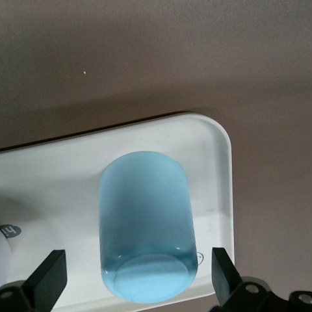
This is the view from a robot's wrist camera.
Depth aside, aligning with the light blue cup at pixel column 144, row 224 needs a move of 0.00 m right and 0.03 m up.
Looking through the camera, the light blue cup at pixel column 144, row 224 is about 0.14 m away.
